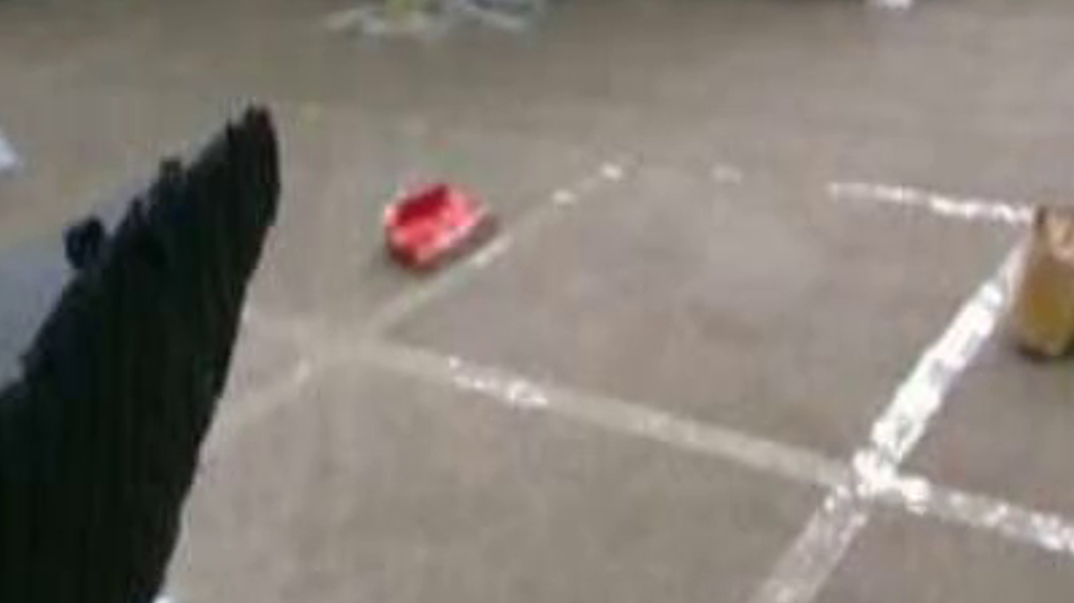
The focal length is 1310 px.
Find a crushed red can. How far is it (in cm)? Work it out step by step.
Location: (434, 224)
Edge pixels: (389, 247), (478, 202)
Apparent size = √((478 − 389)² + (247 − 202)²) = 100 px
Actual size ≈ 12.6 cm
Distance = focal length × actual size / apparent size = 1310 × 12.6 / 100 = 165.1 cm
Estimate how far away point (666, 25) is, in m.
2.61
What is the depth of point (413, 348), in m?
1.41
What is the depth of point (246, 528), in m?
1.13
